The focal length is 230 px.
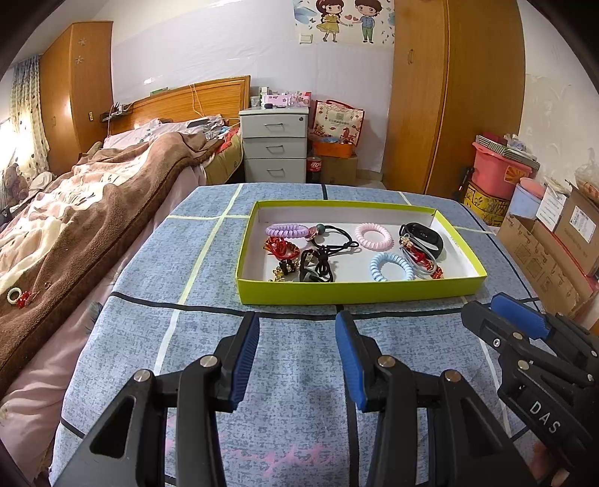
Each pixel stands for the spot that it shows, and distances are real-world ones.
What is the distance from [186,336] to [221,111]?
5.647 feet

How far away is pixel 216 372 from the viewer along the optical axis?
0.071 metres

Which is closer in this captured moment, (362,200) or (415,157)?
(362,200)

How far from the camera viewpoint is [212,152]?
1.000 metres

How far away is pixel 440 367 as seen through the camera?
15.8 cm

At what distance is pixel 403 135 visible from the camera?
1.180 metres

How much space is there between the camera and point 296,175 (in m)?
1.369

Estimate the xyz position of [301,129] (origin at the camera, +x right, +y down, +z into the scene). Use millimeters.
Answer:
(31, -724, 1156)

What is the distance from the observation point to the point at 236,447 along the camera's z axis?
0.113 m

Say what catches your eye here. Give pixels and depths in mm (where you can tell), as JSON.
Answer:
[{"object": "small ring", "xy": [15, 296]}, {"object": "pink coil band", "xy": [373, 236]}, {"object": "purple coil band", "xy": [286, 229]}, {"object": "brown blanket", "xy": [75, 225]}, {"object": "black wristband", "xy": [423, 236], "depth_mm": 291}, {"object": "blue coil band", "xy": [391, 266]}]

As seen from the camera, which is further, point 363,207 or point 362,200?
point 362,200

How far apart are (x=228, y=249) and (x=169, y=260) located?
3.06 inches

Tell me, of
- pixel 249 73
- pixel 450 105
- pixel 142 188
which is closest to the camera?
pixel 142 188

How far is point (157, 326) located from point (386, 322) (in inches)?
8.45

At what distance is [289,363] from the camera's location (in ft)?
0.556

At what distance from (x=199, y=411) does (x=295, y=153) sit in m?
1.387

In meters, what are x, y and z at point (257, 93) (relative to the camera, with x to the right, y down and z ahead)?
(-0.284, -1.226, 1.379)

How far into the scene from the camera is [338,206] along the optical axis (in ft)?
1.019
